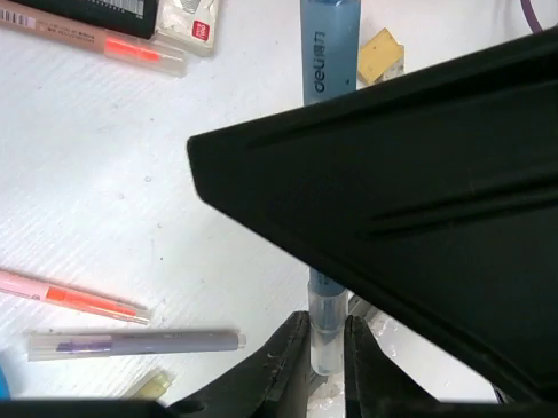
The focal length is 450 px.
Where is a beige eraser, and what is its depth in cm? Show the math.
Pixel: (382, 53)
Edge pixels: (365, 44), (387, 69)
Size in pixels = sqrt((387 - 365)^2 + (69 - 44)^2) = 33 px
Real size ≈ 2.2 cm
Depth = focal length * real size / size in pixels = 450 * 2.2 / 33 = 30.0 cm
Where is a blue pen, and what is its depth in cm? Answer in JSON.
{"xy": [330, 12], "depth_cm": 8.2}
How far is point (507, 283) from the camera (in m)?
0.079
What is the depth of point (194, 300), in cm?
27.8
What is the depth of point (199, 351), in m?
0.282
